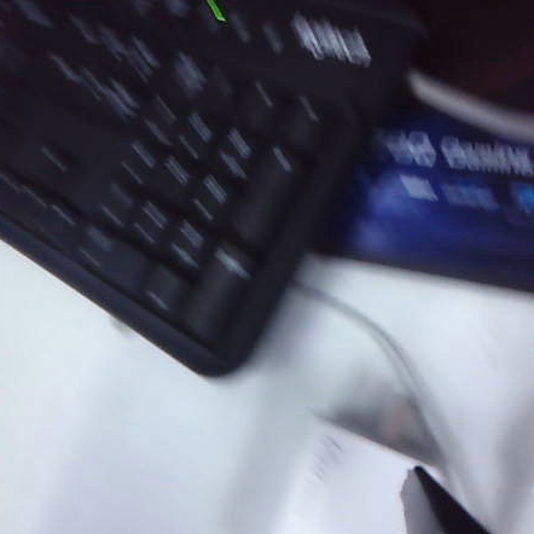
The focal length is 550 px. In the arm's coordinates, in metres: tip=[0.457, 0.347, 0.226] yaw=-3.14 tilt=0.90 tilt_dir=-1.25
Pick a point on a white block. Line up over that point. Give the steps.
White block: pixel (340, 485)
Going straight down, the gripper lands at: (322, 451)
Error right in the picture ≈ 0.006 m
Error up in the picture ≈ -0.010 m
Picture right, in the arm's axes = (cos(yaw), sin(yaw)) = (cos(-3.14), sin(-3.14)) = (-1.000, -0.002)
Picture up, in the arm's axes = (-sin(yaw), cos(yaw)) = (0.002, -1.000)
Move = error right * picture right + error up * picture up = 0.006 * (-1.000, -0.002) + (-0.010) * (0.002, -1.000) = (-0.006, 0.010) m
Goal = tip + move = (0.457, 0.347) + (-0.006, 0.010) = (0.451, 0.357) m
Distance to move = sqrt((-0.006)^2 + 0.010^2) = 0.012 m
Already lined up (within 0.02 m)? 0.012 < 0.02, so yes
